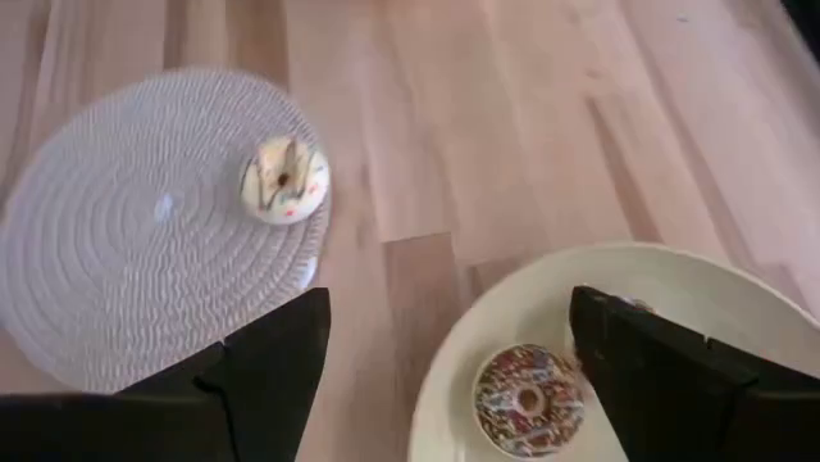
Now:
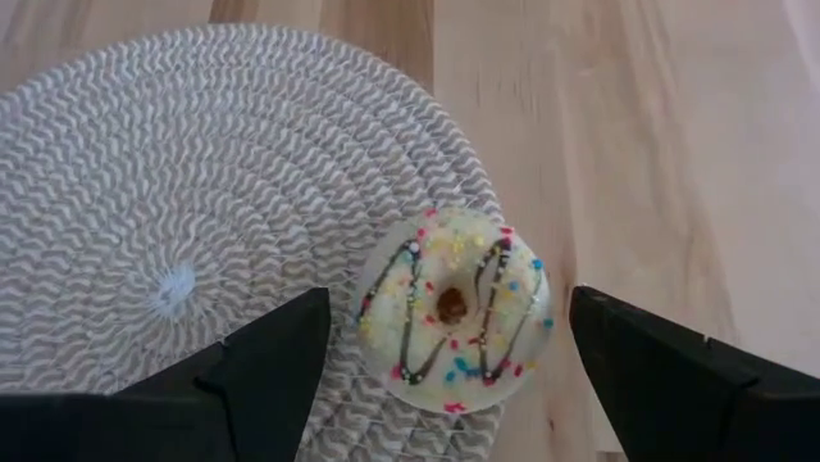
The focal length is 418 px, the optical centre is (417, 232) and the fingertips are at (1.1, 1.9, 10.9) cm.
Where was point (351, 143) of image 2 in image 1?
[239, 122]
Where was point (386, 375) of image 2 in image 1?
[260, 211]
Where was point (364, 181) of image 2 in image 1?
[248, 138]
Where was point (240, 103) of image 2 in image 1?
[179, 113]
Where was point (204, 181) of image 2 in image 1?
[168, 155]
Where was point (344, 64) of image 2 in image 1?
[234, 85]
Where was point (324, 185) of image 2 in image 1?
[228, 144]
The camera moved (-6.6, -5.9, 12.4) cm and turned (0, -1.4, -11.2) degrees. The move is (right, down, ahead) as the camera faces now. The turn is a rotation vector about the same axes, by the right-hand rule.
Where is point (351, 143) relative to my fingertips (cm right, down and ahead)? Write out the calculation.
Match in image 1: (239, 122)
Lens distortion: small
With the camera's turn undone = (239, 122) rotated by (0, 1.4, 11.2) degrees = (275, 92)
Disparity in x = 275 − 351 = -76 px
Pixels from centre = 275 − 417 = -142 px
Depth = (focal length × move right − pixels from centre × move ahead) / disparity = (418 × (-6.6) − (-142) × 12.4) / (-76) = (-2758.8 − (-1760.8)) / (-76) = -998 / (-76) = 13.1 cm
Right of the camera = (x − centre x) × depth / focal length = (351 − 417) × 13.1 / 418 = -2.1 cm
Down from the camera = (y − centre y) × depth / focal length = (143 − 232) × 13.1 / 418 = -2.8 cm
Offset = (right, down, depth) − fingertips = (-2.1, -2.8, 13.1) − (1.1, 1.9, 10.9) = (-3.2, -4.7, 2.2) cm
Is that point where the fingertips would close? no
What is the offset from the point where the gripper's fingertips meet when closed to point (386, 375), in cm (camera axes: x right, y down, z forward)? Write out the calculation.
Match in image 1: (260, 211)
Lens distortion: small
With the camera's turn undone = (260, 211) rotated by (0, 1.4, 11.2) degrees = (278, 182)
Disparity in y = 182 − 375 = -193 px
Pixels from centre = 182 − 232 = -50 px
Depth = (focal length × move down − pixels from centre × move ahead) / disparity = (418 × (-5.9) − (-50) × 12.4) / (-193) = (-2466.2 − (-620)) / (-193) = -1846.2 / (-193) = 9.6 cm
Right of the camera = (x − centre x) × depth / focal length = (386 − 417) × 9.6 / 418 = -0.7 cm
Down from the camera = (y − centre y) × depth / focal length = (375 − 232) × 9.6 / 418 = 3.3 cm
Offset = (right, down, depth) − fingertips = (-0.7, 3.3, 9.6) − (1.1, 1.9, 10.9) = (-1.8, 1.4, -1.3) cm
Is that point where the fingertips would close? yes
